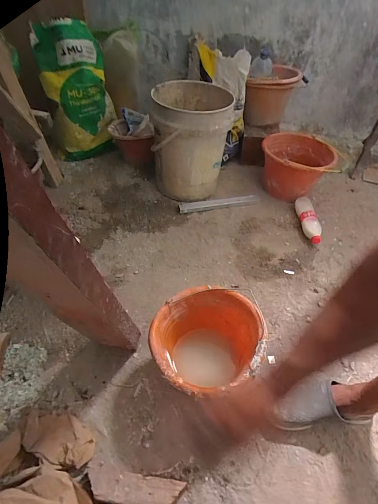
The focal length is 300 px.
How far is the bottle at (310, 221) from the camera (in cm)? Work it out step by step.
Endpoints: (299, 198), (318, 244)
Physical size ≈ 19.2 cm
Size in the image = √((318 - 299)² + (244 - 198)²) = 50 px
Depth = focal length × physical size / size in the image = 300 × 19.2 / 50 = 115.2 cm
